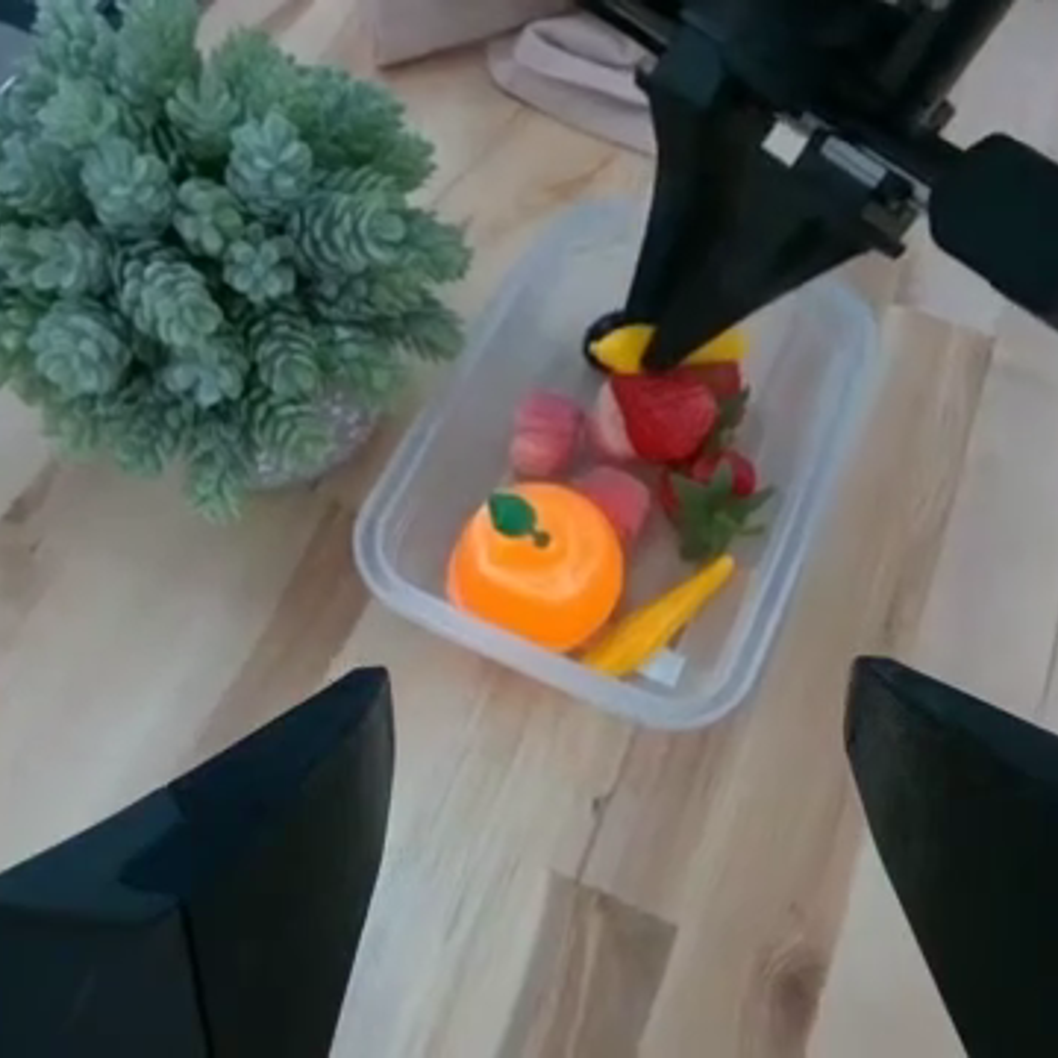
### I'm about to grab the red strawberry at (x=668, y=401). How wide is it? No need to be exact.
Roughly 3cm.

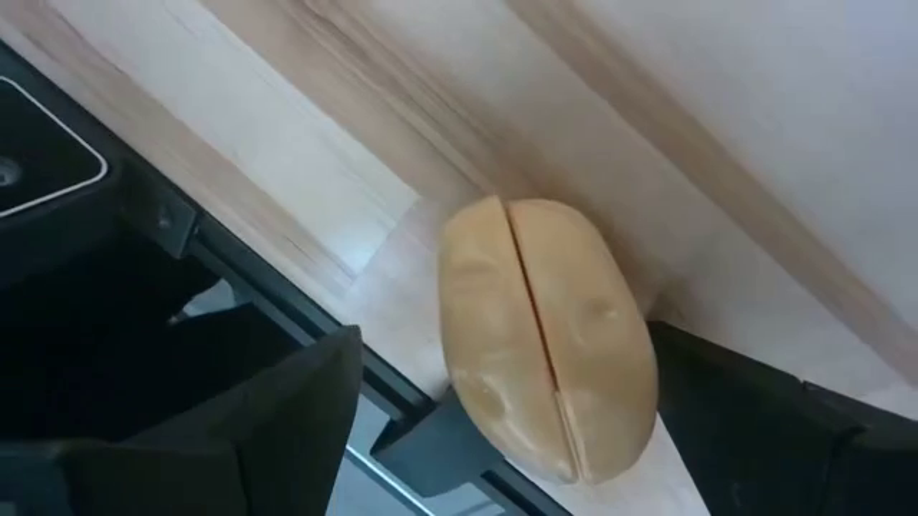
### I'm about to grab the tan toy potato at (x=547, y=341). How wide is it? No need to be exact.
Roughly 3cm.

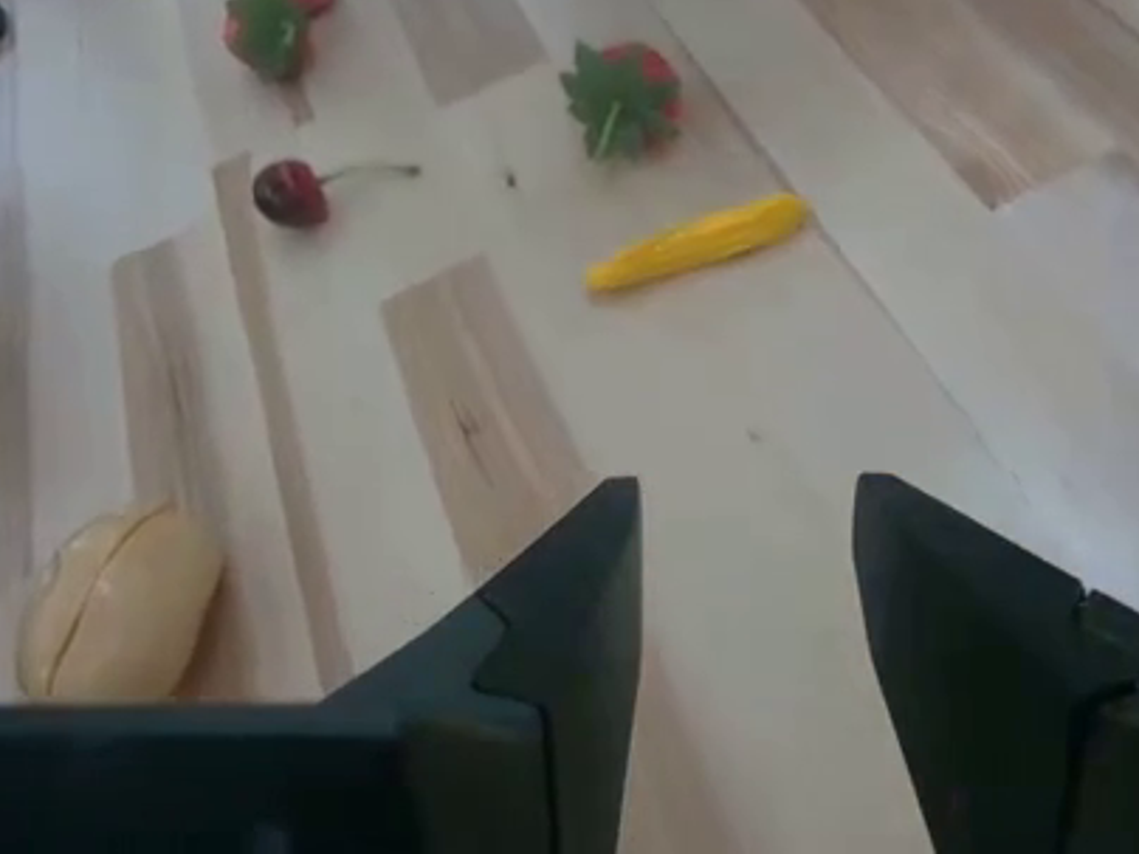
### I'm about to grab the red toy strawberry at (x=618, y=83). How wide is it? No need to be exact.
Roughly 3cm.

